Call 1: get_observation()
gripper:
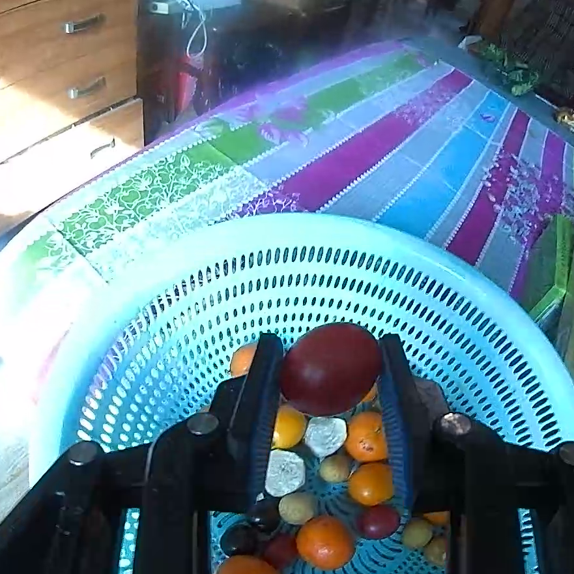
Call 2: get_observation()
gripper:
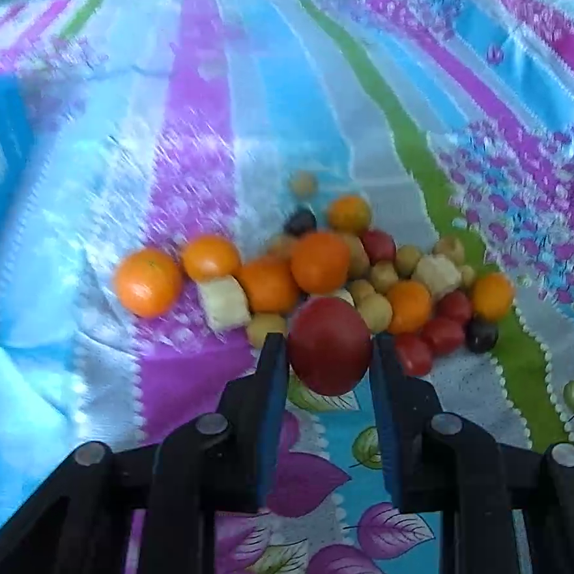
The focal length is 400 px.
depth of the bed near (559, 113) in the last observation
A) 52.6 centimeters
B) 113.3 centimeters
A
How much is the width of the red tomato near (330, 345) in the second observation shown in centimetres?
2.4 centimeters
